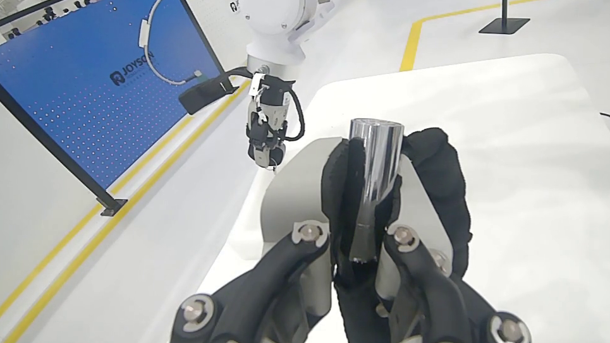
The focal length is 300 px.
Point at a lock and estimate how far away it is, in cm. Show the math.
Position in the image: (375, 180)
Opposite edges: (360, 262), (378, 119)
Size in the image = sqrt((378 - 360)**2 + (262 - 119)**2) = 144 px
Real size ~ 5.1 cm
Distance = focal length * real size / size in the image = 300 * 5.1 / 144 = 10.6 cm
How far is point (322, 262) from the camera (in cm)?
8.5
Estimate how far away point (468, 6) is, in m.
2.875
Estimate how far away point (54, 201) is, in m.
1.745
